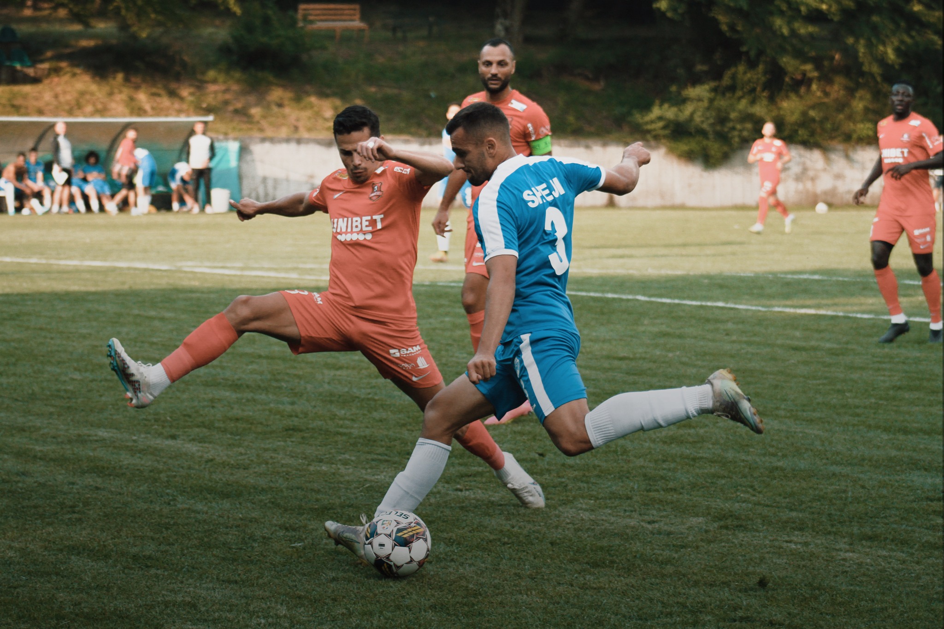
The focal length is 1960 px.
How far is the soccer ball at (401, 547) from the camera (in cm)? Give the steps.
Edges: (364, 544), (431, 544)
Actual span ≈ 25.7 cm
Span in the image = 431 - 364 = 67 px
Distance = focal length × actual span / span in the image = 1960 × 25.7 / 67 = 751.8 cm
